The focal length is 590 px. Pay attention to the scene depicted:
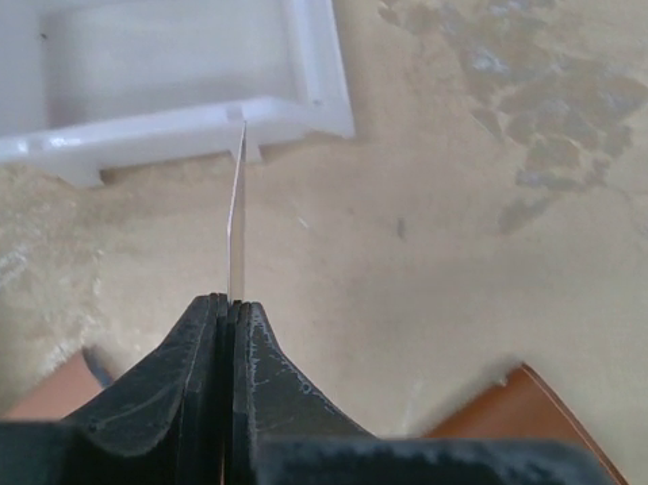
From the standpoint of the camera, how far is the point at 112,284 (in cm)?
31.6

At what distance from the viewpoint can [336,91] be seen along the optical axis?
0.965 feet

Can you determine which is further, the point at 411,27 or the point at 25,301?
the point at 411,27

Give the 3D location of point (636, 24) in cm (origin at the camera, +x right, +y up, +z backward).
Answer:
(17.6, 12.4, -34.4)

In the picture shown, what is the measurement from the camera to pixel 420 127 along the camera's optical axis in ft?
1.091

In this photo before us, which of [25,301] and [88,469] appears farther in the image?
[25,301]

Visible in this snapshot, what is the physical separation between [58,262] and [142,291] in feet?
0.168

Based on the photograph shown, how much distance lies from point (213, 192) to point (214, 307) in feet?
0.661

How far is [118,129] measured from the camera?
0.801 feet

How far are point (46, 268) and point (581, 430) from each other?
0.290 metres

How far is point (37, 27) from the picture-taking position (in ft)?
1.029

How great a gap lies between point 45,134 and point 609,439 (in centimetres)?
31.7

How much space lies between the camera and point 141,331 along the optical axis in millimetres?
315

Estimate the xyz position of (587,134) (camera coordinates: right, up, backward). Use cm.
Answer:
(14.5, 6.0, -33.7)

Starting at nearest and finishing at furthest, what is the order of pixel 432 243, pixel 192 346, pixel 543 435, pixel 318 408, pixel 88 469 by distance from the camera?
pixel 88 469
pixel 318 408
pixel 192 346
pixel 543 435
pixel 432 243

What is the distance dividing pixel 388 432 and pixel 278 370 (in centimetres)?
24.0

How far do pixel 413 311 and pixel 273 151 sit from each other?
116 mm

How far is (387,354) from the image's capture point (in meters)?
0.321

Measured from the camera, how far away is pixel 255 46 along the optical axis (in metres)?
0.330

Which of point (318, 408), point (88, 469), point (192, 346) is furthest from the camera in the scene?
point (192, 346)

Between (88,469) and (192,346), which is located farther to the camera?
(192,346)

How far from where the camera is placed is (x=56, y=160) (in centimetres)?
26.2

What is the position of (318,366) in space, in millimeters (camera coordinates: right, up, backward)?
(-4, -66, -318)
